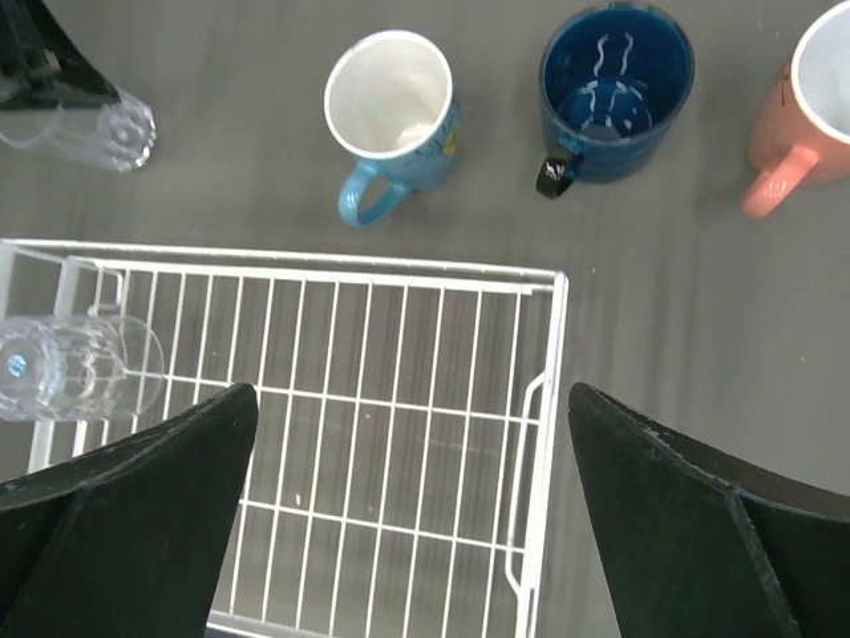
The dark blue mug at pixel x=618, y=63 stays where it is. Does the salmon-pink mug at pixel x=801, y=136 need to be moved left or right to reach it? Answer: left
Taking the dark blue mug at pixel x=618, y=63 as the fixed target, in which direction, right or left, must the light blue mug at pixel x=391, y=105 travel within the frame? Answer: right
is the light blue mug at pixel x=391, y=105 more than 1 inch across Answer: yes
